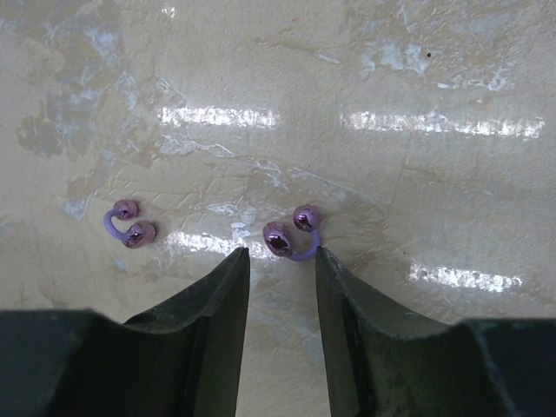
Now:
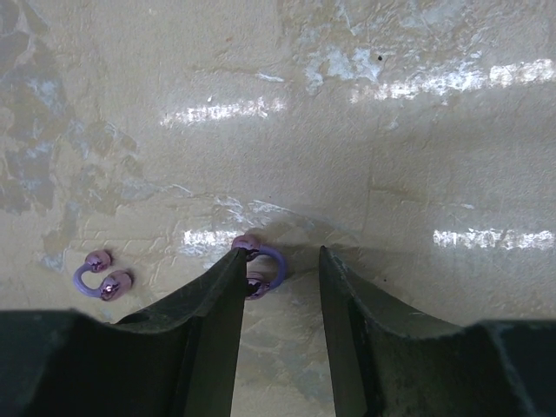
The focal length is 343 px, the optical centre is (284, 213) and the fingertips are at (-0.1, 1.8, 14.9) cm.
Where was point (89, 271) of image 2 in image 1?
[116, 217]
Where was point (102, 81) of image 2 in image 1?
[163, 40]
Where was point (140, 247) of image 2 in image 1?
[170, 201]
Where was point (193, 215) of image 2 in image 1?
[230, 175]
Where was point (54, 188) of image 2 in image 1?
[91, 135]
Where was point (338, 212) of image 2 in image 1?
[370, 186]
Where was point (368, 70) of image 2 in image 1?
[417, 64]
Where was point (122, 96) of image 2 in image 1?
[181, 57]
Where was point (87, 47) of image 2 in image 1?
[155, 6]
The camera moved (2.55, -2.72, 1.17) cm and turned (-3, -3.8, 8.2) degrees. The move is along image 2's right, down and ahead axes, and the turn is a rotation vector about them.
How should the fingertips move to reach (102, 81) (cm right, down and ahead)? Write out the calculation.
Match in image 1: (163, 40)
Lens distortion: small
Corrected for the turn = (163, 40) rotated by (3, 3.8, -8.2) degrees = (161, 39)
Disparity in x = 161 − 102 = 59 px
Pixels from centre = 161 − 284 = -123 px
Depth = (focal length × move right − pixels from centre × move ahead) ÷ disparity = (343 × 2.55 − (-123) × 1.17) ÷ 59 = (874.65 − (-143.91)) ÷ 59 = 1018.56 ÷ 59 = 17.3 cm
Right of the camera ≈ -9.4 cm
Down from the camera ≈ -6.8 cm
Offset = (right, down, depth) − fingertips = (-9.4, -6.8, 17.3) − (-0.1, 1.8, 14.9) = (-9.3, -8.6, 2.4) cm
Is that point where the fingertips would close? no
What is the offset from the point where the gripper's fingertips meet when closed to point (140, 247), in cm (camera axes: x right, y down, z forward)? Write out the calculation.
Match in image 1: (170, 201)
Lens distortion: small
Corrected for the turn = (170, 201) rotated by (3, 3.8, -8.2) degrees = (193, 198)
Disparity in x = 193 − 140 = 53 px
Pixels from centre = 193 − 284 = -91 px
Depth = (focal length × move right − pixels from centre × move ahead) ÷ disparity = (343 × 2.55 − (-91) × 1.17) ÷ 53 = (874.65 − (-106.47)) ÷ 53 = 981.12 ÷ 53 = 18.5 cm
Right of the camera = (x − centre x) × depth ÷ focal length = (140 − 284) × 18.5 ÷ 343 = -7.8 cm
Down from the camera = (y − centre y) × depth ÷ focal length = (247 − 213) × 18.5 ÷ 343 = 1.8 cm
Offset = (right, down, depth) − fingertips = (-7.8, 1.8, 18.5) − (-0.1, 1.8, 14.9) = (-7.7, 0.0, 3.6) cm
Is that point where the fingertips would close? no
